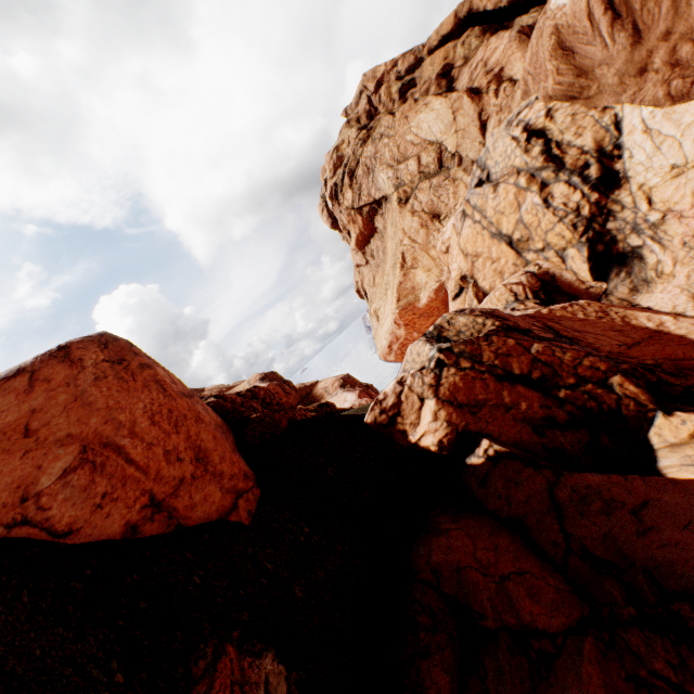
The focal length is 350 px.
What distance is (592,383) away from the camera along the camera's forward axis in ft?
27.1

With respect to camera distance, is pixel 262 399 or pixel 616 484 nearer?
pixel 616 484

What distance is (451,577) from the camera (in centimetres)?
598

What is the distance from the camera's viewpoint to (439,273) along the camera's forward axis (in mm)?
26641

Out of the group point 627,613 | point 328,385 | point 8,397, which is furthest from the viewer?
point 328,385

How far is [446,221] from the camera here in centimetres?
2620

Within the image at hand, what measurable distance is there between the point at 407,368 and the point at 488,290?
34.3ft

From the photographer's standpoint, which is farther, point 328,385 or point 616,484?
point 328,385

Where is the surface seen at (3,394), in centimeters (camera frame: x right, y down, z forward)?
(-617, 85, 623)

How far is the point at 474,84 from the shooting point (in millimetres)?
26797

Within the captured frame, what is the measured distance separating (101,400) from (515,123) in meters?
19.3

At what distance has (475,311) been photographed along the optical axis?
10.9m

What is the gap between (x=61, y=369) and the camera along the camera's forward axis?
259 inches

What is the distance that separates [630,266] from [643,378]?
662cm

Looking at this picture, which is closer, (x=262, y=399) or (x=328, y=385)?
(x=262, y=399)

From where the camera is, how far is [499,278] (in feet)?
58.2

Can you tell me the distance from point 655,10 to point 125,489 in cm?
1947

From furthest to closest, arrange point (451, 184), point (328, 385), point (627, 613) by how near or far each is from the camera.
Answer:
point (328, 385) → point (451, 184) → point (627, 613)

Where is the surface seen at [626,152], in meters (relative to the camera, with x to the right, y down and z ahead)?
(10.50, -7.32, 13.05)

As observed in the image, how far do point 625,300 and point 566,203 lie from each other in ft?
14.8

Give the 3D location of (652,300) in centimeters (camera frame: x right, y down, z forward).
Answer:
(1012, -153, 1151)

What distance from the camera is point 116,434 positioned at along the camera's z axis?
6.16 meters

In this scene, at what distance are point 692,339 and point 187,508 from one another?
42.0ft
